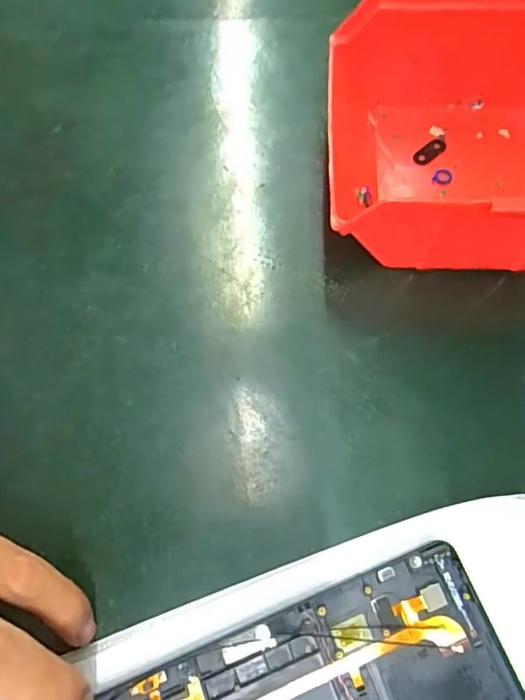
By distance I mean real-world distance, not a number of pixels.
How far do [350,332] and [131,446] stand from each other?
0.394ft

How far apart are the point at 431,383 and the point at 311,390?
0.060 meters

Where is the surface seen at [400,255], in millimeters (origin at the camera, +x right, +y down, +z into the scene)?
(68, -47, 249)

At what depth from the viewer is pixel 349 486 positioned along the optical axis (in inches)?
8.89

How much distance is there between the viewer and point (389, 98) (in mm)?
291

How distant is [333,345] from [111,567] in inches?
5.61

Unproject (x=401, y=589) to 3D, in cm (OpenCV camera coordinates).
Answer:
(5.7, 9.9, 20.7)

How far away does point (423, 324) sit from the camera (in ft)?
0.848

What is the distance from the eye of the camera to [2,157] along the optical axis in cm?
28.8

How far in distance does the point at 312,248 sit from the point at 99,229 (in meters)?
0.115

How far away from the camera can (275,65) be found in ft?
1.020

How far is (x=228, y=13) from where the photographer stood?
322 millimetres

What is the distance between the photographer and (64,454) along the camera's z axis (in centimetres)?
23.1

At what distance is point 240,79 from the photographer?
0.302 m

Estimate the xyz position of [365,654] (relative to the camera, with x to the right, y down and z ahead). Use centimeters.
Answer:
(4.1, 12.1, 20.0)

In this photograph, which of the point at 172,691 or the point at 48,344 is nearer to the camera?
the point at 172,691

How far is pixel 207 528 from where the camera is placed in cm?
21.9

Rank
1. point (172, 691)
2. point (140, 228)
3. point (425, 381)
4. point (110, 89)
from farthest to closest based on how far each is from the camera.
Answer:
point (110, 89) → point (140, 228) → point (425, 381) → point (172, 691)

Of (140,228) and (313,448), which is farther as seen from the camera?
(140,228)

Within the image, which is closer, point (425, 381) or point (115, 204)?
point (425, 381)

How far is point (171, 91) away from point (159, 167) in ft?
0.187

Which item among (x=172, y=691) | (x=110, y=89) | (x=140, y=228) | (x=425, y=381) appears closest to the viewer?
(x=172, y=691)
